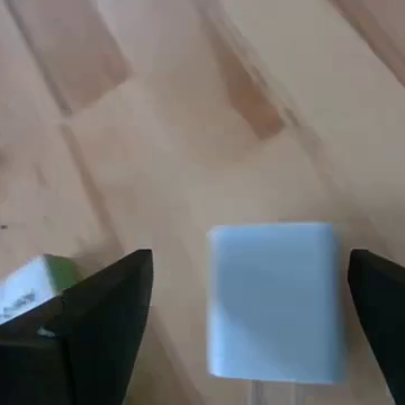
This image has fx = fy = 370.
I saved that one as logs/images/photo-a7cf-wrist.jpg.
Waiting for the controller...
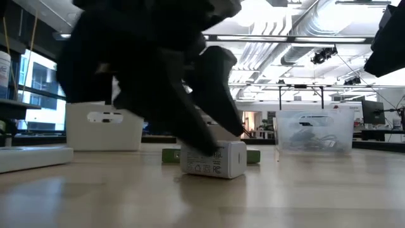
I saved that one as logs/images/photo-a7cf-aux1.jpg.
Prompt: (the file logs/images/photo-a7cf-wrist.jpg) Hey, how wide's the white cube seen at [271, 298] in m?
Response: 0.038 m

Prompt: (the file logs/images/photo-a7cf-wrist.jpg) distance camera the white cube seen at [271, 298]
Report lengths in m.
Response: 0.103 m

